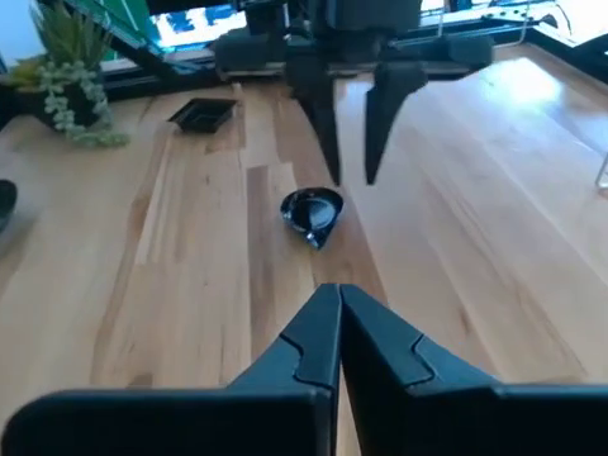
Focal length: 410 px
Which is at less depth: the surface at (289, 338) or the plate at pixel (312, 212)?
surface at (289, 338)
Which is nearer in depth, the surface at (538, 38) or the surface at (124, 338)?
surface at (124, 338)
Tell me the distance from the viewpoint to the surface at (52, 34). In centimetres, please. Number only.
44.8
